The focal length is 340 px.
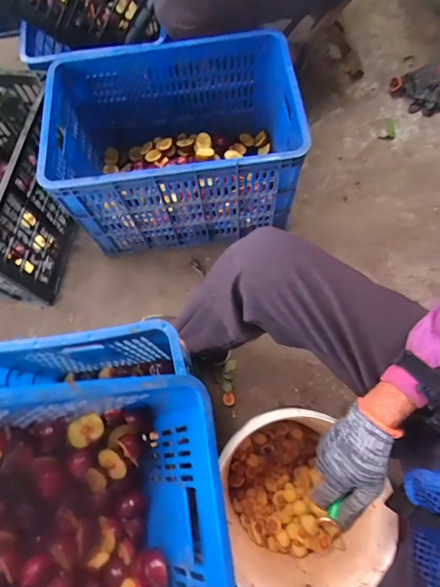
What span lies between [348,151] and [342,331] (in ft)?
2.427

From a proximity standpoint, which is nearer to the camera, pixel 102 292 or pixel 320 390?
pixel 320 390

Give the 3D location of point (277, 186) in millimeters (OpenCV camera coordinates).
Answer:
(124, -233, 738)

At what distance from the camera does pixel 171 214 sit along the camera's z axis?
2.671 ft

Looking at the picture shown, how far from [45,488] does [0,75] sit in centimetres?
93.6

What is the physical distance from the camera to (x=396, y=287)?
87.2 cm

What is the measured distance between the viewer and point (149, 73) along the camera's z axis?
0.830 m

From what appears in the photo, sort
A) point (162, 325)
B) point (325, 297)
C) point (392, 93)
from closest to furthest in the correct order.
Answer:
point (325, 297), point (162, 325), point (392, 93)

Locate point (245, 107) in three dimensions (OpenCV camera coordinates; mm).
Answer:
(71, -520, 948)

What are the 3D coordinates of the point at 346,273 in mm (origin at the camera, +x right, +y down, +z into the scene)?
(164, -26, 439)

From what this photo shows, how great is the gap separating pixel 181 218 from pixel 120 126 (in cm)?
37.8

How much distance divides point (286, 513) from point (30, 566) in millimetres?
420

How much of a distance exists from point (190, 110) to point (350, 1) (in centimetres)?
55.2

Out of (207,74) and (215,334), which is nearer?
(215,334)

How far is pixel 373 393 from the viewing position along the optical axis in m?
0.395

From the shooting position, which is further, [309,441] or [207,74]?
[207,74]

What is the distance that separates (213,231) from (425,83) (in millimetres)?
820

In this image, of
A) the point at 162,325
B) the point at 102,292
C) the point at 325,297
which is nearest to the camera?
the point at 325,297

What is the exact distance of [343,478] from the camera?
1.240ft

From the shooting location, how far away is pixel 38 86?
0.827 metres

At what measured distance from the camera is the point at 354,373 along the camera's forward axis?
1.392ft

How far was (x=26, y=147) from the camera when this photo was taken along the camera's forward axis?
75.8 centimetres

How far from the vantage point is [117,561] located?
0.496 metres
